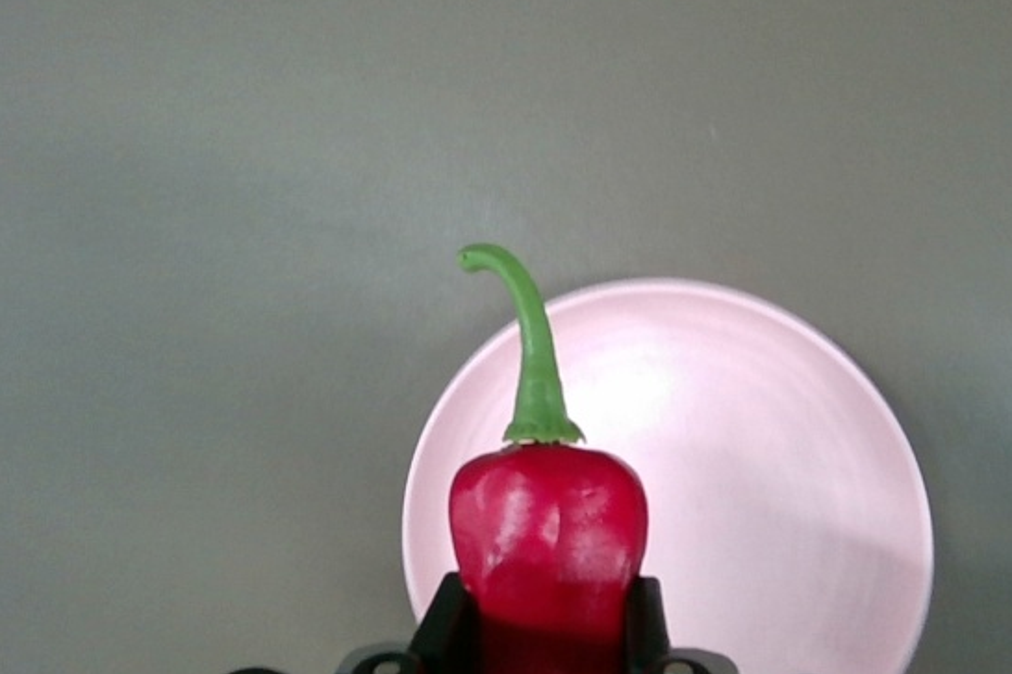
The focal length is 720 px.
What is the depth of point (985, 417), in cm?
27.4
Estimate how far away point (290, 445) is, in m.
0.315
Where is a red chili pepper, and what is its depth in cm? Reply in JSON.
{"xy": [545, 511], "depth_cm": 14.1}
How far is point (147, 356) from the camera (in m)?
0.322
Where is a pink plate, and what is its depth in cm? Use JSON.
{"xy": [788, 549], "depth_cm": 28.0}
